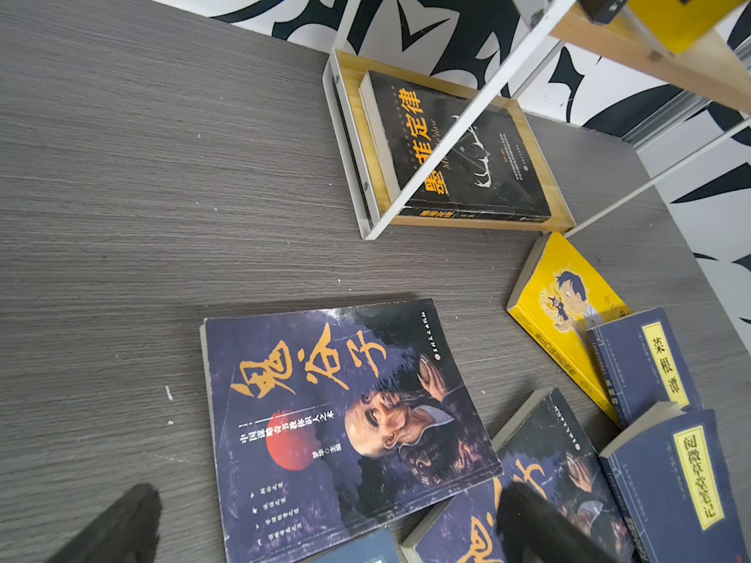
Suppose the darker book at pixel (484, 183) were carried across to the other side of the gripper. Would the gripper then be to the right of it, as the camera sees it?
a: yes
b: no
a
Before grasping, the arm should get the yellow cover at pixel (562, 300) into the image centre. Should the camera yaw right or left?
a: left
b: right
b
